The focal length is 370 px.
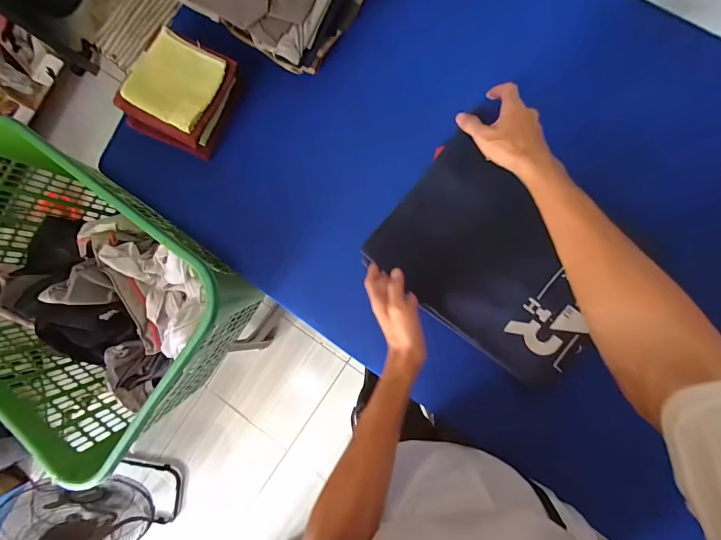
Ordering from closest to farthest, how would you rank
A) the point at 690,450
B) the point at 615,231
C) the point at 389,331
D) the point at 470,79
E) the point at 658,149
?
1. the point at 690,450
2. the point at 615,231
3. the point at 389,331
4. the point at 658,149
5. the point at 470,79

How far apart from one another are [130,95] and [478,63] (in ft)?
1.881

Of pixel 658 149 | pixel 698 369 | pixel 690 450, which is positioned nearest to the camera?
pixel 690 450

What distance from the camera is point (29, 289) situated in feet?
2.579

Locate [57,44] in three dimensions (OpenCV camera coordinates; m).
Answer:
(-1.193, -0.887, 1.445)

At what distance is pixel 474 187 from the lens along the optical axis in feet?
1.718

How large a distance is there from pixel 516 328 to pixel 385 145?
419 millimetres

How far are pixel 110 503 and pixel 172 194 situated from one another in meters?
1.350

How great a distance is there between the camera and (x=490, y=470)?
0.456 metres

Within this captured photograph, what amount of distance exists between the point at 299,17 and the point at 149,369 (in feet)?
2.303

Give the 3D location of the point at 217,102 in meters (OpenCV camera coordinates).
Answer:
(-0.221, -0.259, 0.569)

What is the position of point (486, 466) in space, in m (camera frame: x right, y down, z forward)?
(0.159, 0.248, 0.464)

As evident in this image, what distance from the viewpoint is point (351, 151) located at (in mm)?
708

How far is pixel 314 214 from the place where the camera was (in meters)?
0.679

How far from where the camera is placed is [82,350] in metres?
0.795

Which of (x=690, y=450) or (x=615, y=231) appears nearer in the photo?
(x=690, y=450)

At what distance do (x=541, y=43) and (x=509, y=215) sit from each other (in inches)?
12.17

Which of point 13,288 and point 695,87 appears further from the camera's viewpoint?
point 13,288

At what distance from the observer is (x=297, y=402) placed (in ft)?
4.864

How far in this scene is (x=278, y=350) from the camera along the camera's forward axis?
1413 millimetres

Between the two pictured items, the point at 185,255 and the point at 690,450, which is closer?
the point at 690,450

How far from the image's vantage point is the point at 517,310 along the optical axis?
0.524 metres

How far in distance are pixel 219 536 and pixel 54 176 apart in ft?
4.809
